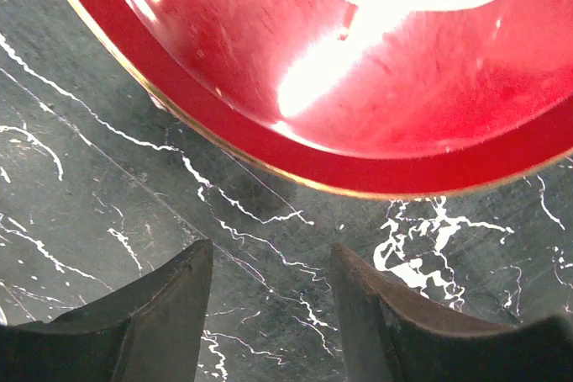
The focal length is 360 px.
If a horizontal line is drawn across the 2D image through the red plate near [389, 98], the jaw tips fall below it.
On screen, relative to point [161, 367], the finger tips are higher.
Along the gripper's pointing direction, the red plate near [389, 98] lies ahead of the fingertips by 5.6 centimeters.
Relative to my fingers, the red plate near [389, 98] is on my right.
